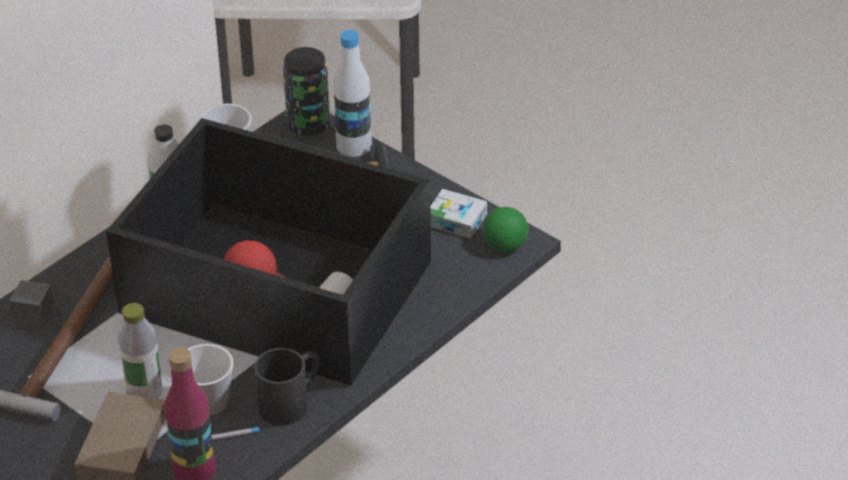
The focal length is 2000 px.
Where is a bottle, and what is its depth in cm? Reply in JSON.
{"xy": [352, 99], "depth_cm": 332.3}
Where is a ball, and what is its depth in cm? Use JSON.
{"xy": [505, 229], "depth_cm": 316.6}
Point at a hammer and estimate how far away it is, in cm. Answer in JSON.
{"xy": [56, 353], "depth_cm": 301.8}
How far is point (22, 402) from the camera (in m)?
2.94
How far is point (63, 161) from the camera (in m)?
3.47
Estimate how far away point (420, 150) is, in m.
4.39
